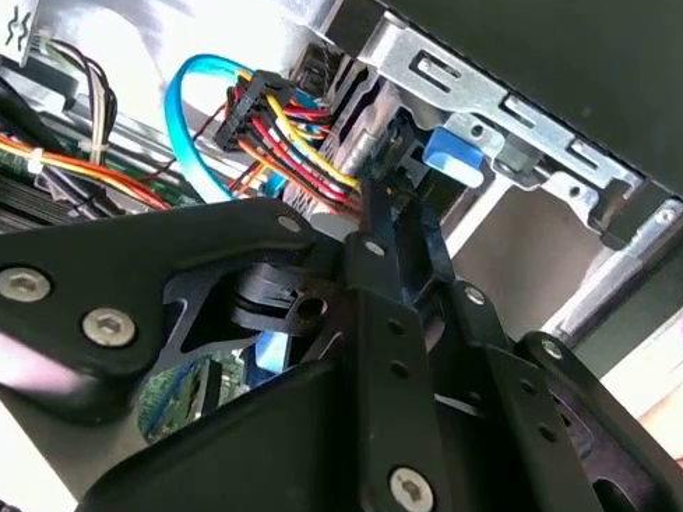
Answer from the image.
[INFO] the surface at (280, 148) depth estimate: 15.2 cm
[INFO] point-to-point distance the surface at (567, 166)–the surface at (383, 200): 5.3 cm
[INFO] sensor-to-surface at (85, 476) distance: 6.4 cm
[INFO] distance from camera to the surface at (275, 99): 14.9 cm
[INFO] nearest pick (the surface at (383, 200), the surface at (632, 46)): The surface at (632, 46)
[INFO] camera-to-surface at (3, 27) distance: 21.7 cm
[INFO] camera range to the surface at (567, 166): 15.2 cm
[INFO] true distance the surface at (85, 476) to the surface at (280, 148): 10.5 cm
